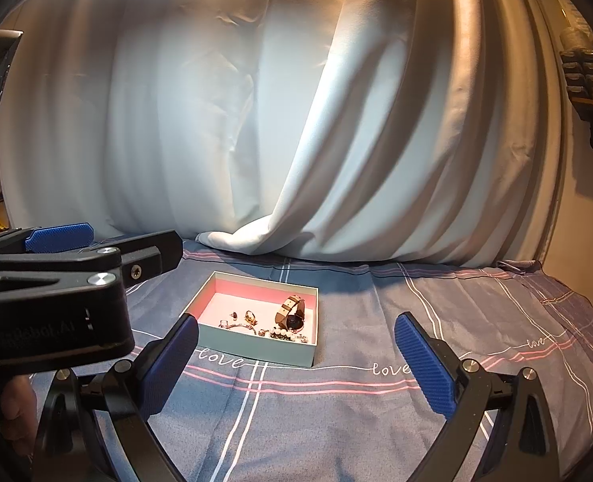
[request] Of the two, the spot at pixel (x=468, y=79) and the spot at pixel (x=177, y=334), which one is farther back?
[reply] As for the spot at pixel (x=468, y=79) and the spot at pixel (x=177, y=334), the farther away is the spot at pixel (x=468, y=79).
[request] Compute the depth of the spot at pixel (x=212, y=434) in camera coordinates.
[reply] The distance from the camera to the spot at pixel (x=212, y=434) comes out to 7.6 in.
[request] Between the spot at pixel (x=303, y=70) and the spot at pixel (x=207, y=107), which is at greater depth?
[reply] Measured from the camera, the farther of the spot at pixel (x=303, y=70) and the spot at pixel (x=207, y=107) is the spot at pixel (x=207, y=107).
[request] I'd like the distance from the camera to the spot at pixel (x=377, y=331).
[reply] The distance from the camera to the spot at pixel (x=377, y=331) comes out to 15.6 in.
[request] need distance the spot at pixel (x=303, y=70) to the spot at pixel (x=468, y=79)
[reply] The segment joining the spot at pixel (x=303, y=70) and the spot at pixel (x=468, y=79) has a length of 14.0 in.
